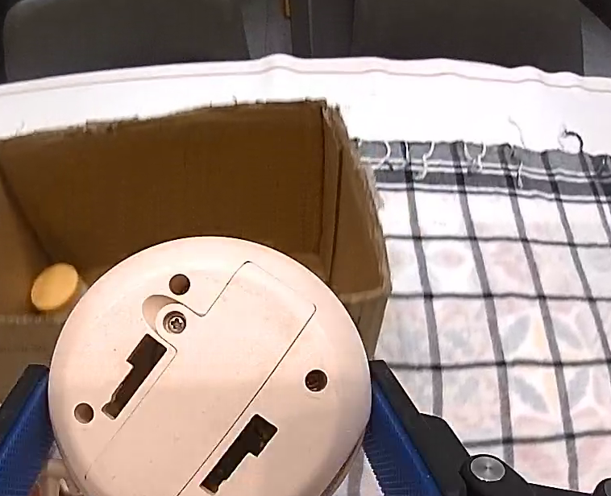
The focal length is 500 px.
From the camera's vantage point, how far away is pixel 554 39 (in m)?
0.648

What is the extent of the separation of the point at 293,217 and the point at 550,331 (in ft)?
0.743

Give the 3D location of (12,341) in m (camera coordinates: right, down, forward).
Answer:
(-0.136, 0.045, 0.201)

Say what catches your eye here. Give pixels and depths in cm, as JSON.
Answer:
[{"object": "toy", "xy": [205, 386], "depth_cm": 9.3}]

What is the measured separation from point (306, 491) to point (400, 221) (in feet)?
1.192

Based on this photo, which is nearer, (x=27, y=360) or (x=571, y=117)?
(x=27, y=360)

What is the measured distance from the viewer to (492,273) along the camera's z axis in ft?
1.314

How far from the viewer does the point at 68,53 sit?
62.1 centimetres

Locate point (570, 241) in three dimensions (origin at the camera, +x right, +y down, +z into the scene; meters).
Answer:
(0.252, -0.005, 0.422)

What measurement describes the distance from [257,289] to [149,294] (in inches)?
0.86

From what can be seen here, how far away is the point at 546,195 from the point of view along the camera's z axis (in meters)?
0.461

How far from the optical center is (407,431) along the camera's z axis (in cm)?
9.3

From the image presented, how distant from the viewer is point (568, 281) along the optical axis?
1.291 ft

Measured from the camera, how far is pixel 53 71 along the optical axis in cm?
63.2

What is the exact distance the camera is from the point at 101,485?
3.36 inches

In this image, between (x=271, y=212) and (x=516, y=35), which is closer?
(x=271, y=212)

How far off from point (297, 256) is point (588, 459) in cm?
27.9

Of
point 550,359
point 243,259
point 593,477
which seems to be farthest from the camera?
point 550,359
